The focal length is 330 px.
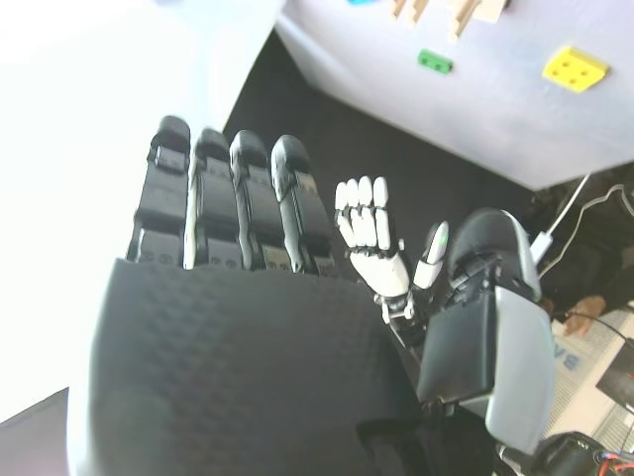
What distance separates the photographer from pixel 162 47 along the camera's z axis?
1.431 feet

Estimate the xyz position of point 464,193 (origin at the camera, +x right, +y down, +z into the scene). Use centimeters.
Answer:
(38.1, -18.8, 91.6)

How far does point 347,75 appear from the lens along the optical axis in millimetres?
687

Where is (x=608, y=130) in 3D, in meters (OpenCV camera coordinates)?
(0.372, -0.173, 0.422)

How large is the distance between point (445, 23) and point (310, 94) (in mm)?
551

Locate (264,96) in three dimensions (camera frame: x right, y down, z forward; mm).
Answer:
(-152, -396, 789)

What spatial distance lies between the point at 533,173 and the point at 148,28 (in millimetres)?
750

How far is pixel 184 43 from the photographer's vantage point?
448 millimetres

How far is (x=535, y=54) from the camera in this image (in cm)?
35.5

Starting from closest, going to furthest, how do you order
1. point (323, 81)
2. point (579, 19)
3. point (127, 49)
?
point (579, 19) → point (127, 49) → point (323, 81)

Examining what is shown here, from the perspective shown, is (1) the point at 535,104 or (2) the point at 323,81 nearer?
(1) the point at 535,104

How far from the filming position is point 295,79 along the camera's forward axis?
817 mm

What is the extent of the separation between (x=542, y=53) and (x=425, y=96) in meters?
0.28

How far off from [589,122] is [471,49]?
0.19 meters

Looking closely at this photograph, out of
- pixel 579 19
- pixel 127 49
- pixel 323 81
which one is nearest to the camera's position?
pixel 579 19

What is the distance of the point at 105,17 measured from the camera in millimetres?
386

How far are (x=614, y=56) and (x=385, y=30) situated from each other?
0.27 m

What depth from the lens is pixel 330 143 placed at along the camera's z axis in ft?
2.94

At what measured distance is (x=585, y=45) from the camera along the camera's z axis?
30.7 centimetres

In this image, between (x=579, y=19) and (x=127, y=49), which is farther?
(x=127, y=49)

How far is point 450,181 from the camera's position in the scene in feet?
2.99

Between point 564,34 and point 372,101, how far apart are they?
0.50m

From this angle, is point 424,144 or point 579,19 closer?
point 579,19
